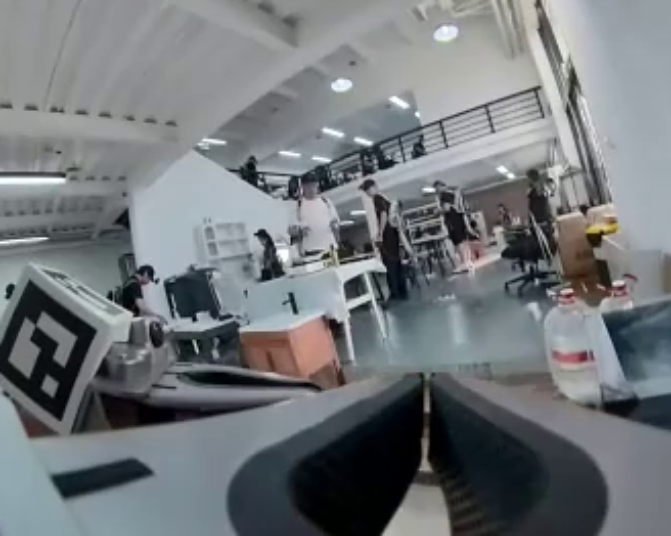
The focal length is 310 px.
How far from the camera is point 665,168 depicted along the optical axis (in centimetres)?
81.5

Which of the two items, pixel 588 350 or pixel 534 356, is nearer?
pixel 588 350

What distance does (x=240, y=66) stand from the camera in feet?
7.889

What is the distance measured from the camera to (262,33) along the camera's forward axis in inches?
72.10

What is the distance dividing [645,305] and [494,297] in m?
2.543

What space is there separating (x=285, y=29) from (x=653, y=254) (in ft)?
9.257

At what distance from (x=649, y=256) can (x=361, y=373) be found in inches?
82.43

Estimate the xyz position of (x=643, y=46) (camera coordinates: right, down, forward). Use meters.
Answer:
(1.177, -0.885, 0.635)

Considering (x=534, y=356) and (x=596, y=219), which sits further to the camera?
(x=596, y=219)

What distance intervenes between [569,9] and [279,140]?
204.82 inches

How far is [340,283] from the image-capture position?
2.432 metres

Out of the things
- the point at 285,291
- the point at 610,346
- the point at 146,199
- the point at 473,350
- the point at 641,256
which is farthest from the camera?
the point at 146,199

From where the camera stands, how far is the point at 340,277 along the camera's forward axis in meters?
2.441

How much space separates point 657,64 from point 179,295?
4.989 meters

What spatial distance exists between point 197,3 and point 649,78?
95.26 inches

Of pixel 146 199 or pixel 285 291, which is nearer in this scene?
pixel 285 291

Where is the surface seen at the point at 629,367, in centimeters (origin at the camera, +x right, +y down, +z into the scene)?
(82.1, 33.5, 63.9)

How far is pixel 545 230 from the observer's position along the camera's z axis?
2.561 meters

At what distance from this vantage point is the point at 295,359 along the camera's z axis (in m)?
2.116

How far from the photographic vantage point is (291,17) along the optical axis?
1.911 metres

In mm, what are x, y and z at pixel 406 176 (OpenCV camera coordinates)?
(1133, -1513, 4920)

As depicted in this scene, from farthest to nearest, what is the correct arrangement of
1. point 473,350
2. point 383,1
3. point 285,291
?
point 285,291 → point 473,350 → point 383,1

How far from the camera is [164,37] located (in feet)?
6.195
